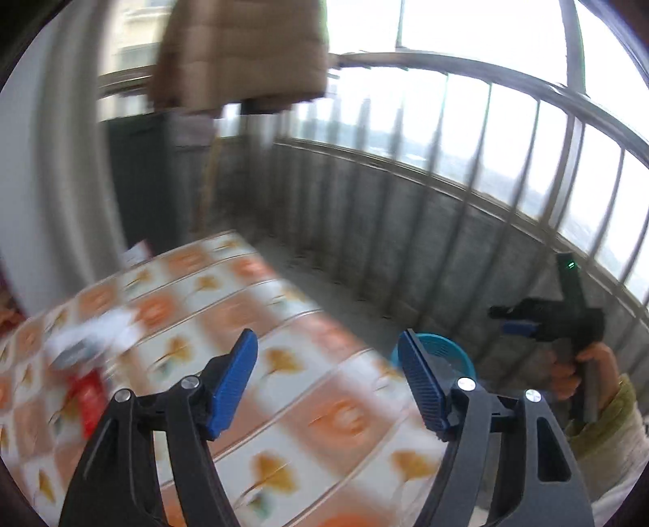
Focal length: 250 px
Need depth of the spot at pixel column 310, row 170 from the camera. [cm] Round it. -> 115 centimeters
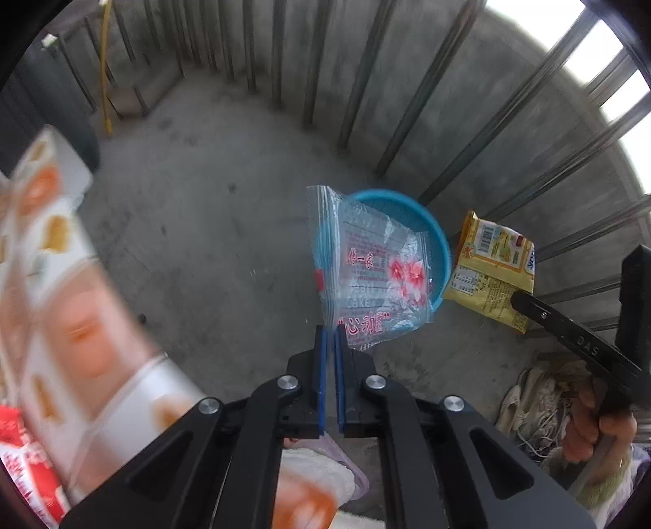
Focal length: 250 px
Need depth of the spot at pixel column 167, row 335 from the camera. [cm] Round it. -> 52 centimeters
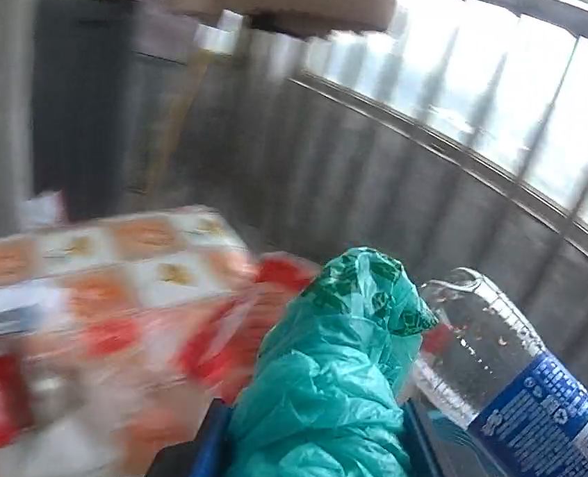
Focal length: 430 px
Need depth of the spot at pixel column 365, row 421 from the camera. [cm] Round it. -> 9 centimeters
